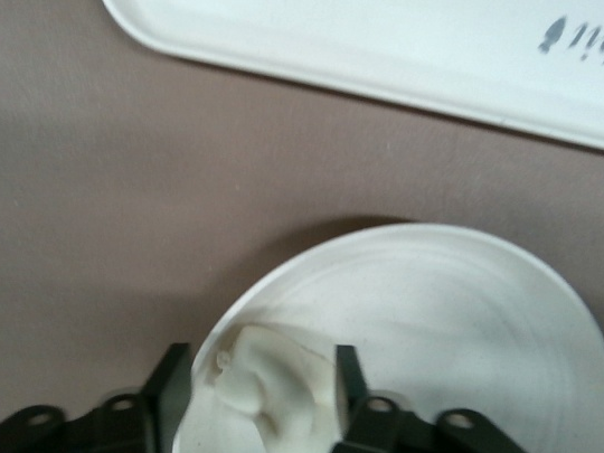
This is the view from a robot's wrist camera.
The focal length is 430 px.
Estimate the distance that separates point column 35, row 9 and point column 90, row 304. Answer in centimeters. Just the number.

11.6

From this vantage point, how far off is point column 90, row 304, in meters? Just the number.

0.176

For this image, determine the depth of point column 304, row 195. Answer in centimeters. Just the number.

18.0

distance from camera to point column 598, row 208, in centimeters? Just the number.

19.6

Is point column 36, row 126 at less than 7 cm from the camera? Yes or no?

No.

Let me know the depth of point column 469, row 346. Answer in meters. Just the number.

0.192

